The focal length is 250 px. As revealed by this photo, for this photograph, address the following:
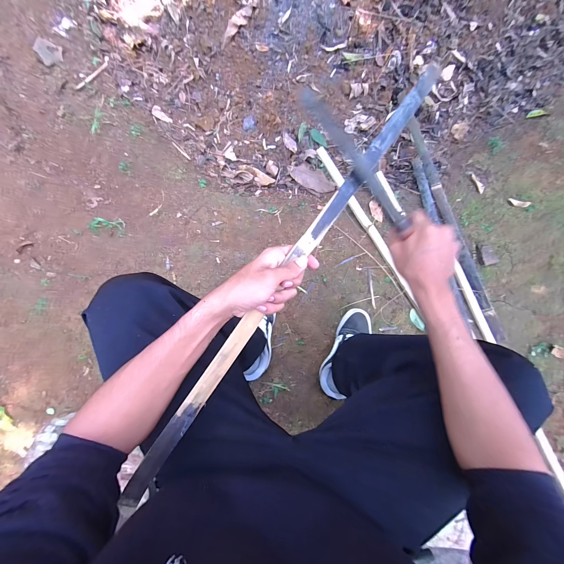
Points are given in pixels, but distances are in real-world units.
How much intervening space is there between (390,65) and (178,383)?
1274 millimetres

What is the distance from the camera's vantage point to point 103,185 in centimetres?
86.2

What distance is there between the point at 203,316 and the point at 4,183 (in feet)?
3.658

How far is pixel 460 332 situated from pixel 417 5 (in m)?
1.352

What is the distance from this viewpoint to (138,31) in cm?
103.1

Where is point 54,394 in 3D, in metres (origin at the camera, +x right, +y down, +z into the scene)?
(-0.757, 0.376, 0.818)

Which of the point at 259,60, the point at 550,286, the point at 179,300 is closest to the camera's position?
the point at 179,300

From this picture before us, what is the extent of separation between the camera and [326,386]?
0.697 m

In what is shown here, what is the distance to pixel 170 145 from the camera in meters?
0.947

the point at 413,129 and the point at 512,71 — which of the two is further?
the point at 512,71

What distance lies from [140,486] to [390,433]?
33.8 centimetres

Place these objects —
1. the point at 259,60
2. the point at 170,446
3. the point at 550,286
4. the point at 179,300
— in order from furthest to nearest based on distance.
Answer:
the point at 259,60, the point at 550,286, the point at 179,300, the point at 170,446

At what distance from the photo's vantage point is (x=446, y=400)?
0.328m

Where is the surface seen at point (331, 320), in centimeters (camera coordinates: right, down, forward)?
(16.2, 12.5, 80.1)

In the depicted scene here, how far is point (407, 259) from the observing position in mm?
355

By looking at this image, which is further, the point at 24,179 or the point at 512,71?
the point at 512,71

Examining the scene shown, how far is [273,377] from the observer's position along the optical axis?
77.4 cm

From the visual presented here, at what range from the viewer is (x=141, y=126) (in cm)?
93.3

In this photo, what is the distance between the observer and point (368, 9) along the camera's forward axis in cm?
94.7

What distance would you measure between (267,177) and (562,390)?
1185mm

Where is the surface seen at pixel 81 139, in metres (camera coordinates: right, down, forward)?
(-0.730, -0.517, 0.893)

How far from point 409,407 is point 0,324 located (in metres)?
1.240

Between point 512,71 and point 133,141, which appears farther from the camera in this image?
point 512,71
